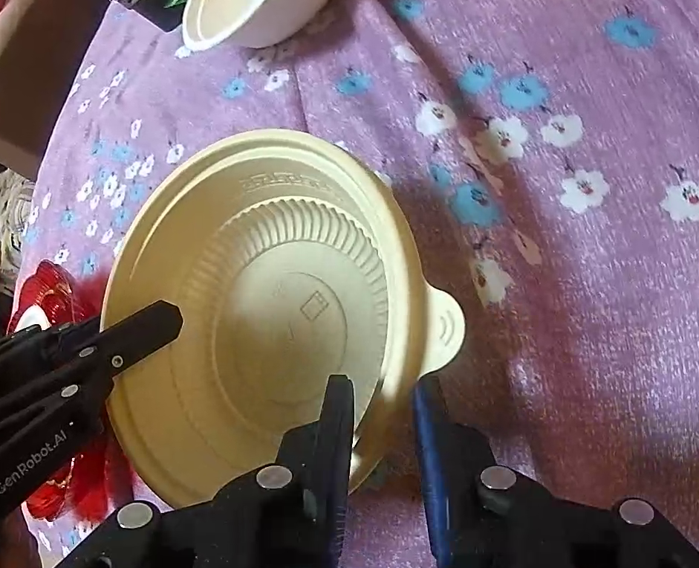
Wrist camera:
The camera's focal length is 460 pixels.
### quick q: point (445, 419) farther from cam than point (580, 199)? Return a boolean.
false

### How far is point (580, 199) to point (56, 165) (centimetres)?
Around 54.3 cm.

### Would point (38, 311) be more than 50 cm from the camera in this shot? Return a boolean.
false

### How far is point (38, 311) away from point (694, 56) (centimetres)?
It's about 43.3 cm.

### Is point (56, 165) or is point (556, 508) the farther one from the camera?
The more distant is point (56, 165).

